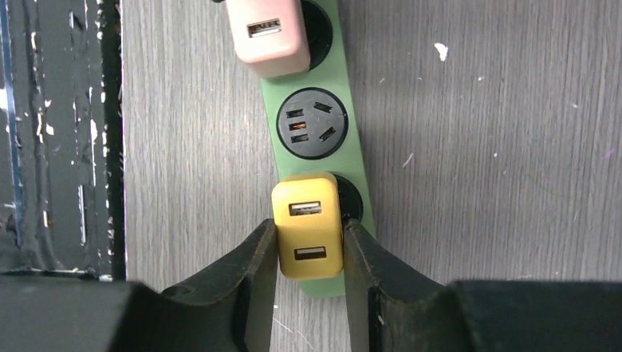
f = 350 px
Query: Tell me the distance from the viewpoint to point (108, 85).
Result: 21.4 cm
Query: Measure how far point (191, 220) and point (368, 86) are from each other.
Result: 13.6 cm
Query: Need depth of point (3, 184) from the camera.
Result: 22.0 cm
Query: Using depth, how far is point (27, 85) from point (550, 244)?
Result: 33.4 cm
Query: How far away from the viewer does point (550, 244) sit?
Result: 20.0 cm
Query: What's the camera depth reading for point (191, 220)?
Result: 21.7 cm
